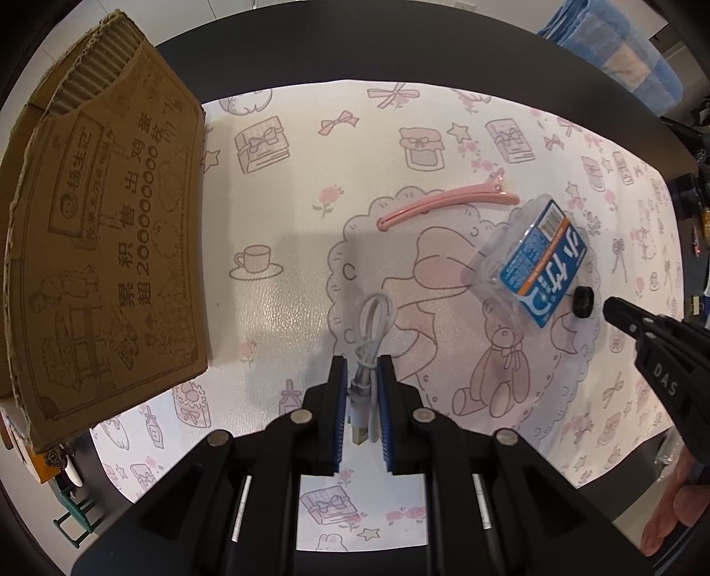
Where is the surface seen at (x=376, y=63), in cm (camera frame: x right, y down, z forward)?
(1.5, -22.8, 19.9)

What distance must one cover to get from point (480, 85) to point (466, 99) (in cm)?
3.3

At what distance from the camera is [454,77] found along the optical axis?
0.649 ft

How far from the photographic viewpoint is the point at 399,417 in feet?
0.268

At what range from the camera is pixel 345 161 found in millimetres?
196

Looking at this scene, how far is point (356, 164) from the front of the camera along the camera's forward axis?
195mm

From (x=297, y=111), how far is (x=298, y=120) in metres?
0.011

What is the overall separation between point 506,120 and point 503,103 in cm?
2.1

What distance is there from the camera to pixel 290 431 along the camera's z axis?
0.073 meters

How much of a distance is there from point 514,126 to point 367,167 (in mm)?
160

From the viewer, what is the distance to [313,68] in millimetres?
198

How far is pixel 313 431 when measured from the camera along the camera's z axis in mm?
78

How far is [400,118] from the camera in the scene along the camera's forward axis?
0.653 ft

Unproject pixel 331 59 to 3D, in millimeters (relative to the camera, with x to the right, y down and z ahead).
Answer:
(-30, -236, 199)

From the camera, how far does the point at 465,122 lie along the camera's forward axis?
0.199 metres

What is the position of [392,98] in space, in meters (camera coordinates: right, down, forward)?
(0.028, -0.175, 0.199)
